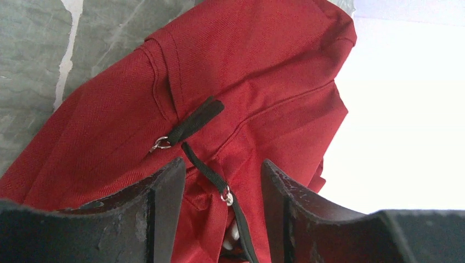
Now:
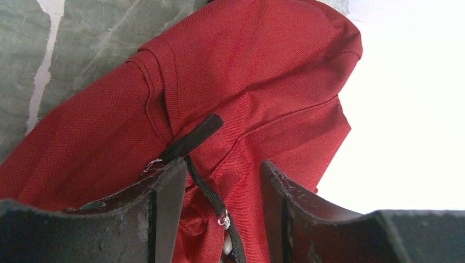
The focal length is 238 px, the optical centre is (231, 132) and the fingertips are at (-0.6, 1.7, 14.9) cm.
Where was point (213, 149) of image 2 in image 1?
[216, 132]
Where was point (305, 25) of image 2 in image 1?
[299, 16]
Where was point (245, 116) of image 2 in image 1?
[245, 102]
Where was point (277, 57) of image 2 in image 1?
[273, 47]
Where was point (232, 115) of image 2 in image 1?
[233, 101]
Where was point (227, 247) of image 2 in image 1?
[235, 233]
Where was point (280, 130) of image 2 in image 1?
[280, 115]
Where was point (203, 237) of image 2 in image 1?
[208, 212]
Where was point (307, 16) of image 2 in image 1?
[301, 7]
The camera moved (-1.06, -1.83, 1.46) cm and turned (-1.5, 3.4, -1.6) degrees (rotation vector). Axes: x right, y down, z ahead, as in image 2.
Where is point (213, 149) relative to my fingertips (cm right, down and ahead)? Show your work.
Match in image 1: (216, 132)
Lens distortion: small
With the camera's turn undone = (216, 132) rotated by (1.5, -3.4, 1.6) degrees = (202, 125)
Parallax in y = 125 − 149 = -24 px
Pixels from centre = 125 − 132 = -7 px
Depth = (focal length × move down − pixels from centre × move ahead) ÷ parallax = (238 × (-1.83) − (-7) × 1.46) ÷ (-24) = (-435.54 − (-10.22)) ÷ (-24) = -425.32 ÷ (-24) = 17.7 cm
Right of the camera = (x − centre x) × depth ÷ focal length = (213 − 231) × 17.7 ÷ 238 = -1.3 cm
Down from the camera = (y − centre y) × depth ÷ focal length = (149 − 132) × 17.7 ÷ 238 = 1.3 cm
From the fingertips = (right, down, depth) − fingertips = (-1.3, 1.3, 17.7) − (-0.6, 1.7, 14.9) = (-0.7, -0.4, 2.8) cm
If I closed now, would that point be between the fingertips? no
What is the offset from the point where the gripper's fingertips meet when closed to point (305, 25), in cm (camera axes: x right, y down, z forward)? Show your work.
Match in image 1: (299, 16)
Lens distortion: small
With the camera's turn undone = (299, 16) rotated by (1.5, -3.4, 1.6) degrees = (288, 12)
Parallax in x = 288 − 305 = -17 px
Pixels from centre = 288 − 231 = 57 px
Depth = (focal length × move right − pixels from centre × move ahead) ÷ parallax = (238 × (-1.06) − 57 × 1.46) ÷ (-17) = (-252.28 − 83.22) ÷ (-17) = -335.5 ÷ (-17) = 19.7 cm
Right of the camera = (x − centre x) × depth ÷ focal length = (305 − 231) × 19.7 ÷ 238 = 6.1 cm
Down from the camera = (y − centre y) × depth ÷ focal length = (25 − 132) × 19.7 ÷ 238 = -8.9 cm
From the fingertips = (right, down, depth) − fingertips = (6.1, -8.9, 19.7) − (-0.6, 1.7, 14.9) = (6.7, -10.6, 4.8) cm
If I closed now, would that point be between the fingertips? no
